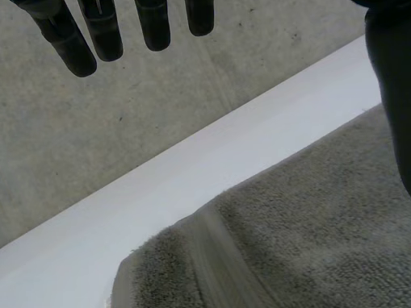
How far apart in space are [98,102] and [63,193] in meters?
0.190

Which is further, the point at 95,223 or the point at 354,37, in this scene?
the point at 354,37

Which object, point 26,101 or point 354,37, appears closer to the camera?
point 26,101

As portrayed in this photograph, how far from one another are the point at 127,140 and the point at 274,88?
1.089 ft

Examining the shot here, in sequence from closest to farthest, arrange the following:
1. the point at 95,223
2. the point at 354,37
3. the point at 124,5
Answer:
the point at 95,223, the point at 124,5, the point at 354,37

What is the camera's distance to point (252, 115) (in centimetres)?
56.8

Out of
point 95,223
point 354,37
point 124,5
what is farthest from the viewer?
point 354,37

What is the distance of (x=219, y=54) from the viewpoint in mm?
653

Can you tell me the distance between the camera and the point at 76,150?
60.2 centimetres

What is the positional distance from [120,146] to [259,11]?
15.94 inches

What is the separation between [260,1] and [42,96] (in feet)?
1.538

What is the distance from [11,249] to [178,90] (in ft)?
1.379

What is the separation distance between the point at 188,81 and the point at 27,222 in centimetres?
41.3

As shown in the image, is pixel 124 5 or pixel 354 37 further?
pixel 354 37

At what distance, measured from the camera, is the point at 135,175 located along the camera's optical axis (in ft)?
1.936

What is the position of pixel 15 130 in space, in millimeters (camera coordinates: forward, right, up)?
(564, -339, 41)

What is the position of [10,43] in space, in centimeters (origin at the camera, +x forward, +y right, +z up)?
(53.5, -33.1, 18.8)

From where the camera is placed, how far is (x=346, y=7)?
723 millimetres

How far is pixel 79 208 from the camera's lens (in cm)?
57.0

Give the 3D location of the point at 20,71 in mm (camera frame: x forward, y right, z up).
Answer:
(548, -322, 144)

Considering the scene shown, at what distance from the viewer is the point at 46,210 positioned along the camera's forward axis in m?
0.606

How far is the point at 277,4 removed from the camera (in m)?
0.671

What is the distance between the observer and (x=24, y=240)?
1.849 ft
